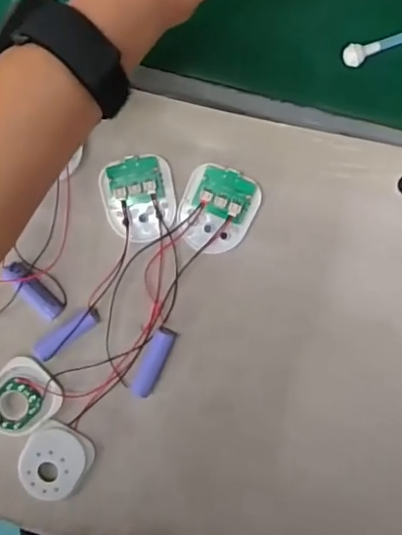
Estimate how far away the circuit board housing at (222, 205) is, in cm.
37.1
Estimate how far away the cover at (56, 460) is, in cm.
40.3
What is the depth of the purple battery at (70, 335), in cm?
39.0
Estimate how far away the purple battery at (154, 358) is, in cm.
39.2
